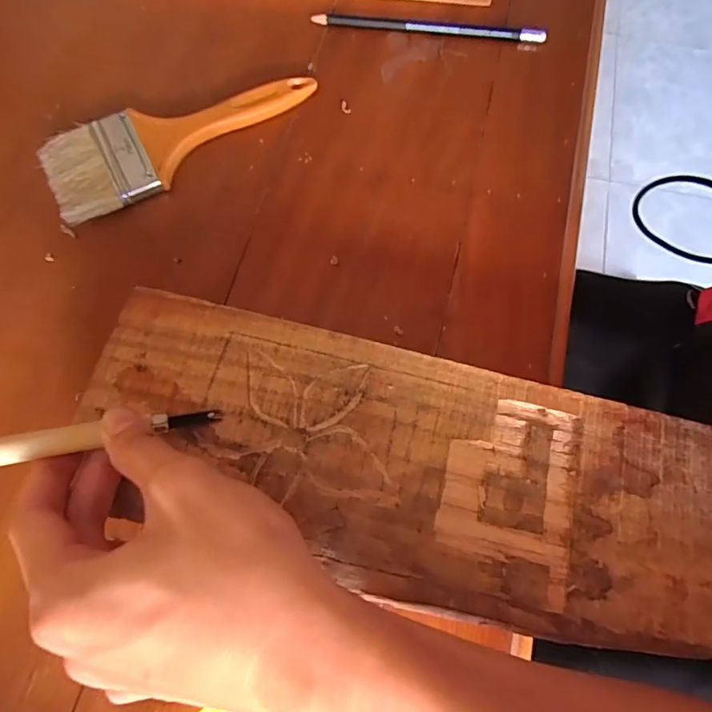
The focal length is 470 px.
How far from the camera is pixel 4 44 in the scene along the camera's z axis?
1.172 ft

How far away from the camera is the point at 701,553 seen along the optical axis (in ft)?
0.688

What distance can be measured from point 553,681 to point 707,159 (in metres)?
1.458

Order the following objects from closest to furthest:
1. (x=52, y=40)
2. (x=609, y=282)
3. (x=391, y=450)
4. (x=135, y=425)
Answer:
(x=135, y=425) → (x=391, y=450) → (x=52, y=40) → (x=609, y=282)

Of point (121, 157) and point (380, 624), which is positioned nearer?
point (380, 624)

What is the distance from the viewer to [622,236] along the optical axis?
1.105 metres

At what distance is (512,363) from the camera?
28.2 centimetres

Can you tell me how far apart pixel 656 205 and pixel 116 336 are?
132.2 cm

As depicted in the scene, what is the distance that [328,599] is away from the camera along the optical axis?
145mm

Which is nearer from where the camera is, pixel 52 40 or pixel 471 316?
pixel 471 316

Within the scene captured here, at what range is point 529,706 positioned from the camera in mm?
154

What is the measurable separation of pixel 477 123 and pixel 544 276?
12.7cm

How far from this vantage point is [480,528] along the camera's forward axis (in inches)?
8.43

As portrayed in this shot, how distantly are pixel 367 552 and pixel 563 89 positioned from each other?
0.344 metres

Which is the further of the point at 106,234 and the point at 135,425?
the point at 106,234

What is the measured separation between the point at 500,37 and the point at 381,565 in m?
0.377

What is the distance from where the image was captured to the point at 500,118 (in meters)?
0.337

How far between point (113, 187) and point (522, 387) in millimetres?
280

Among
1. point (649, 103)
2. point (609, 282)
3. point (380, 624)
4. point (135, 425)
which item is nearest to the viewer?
point (380, 624)

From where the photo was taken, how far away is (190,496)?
15.7 centimetres

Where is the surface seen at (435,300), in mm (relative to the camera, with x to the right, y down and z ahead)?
(50, -35, 292)

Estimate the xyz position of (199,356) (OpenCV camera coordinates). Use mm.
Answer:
(-79, 0, 238)

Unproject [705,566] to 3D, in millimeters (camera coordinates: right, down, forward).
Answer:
(155, 94, 208)
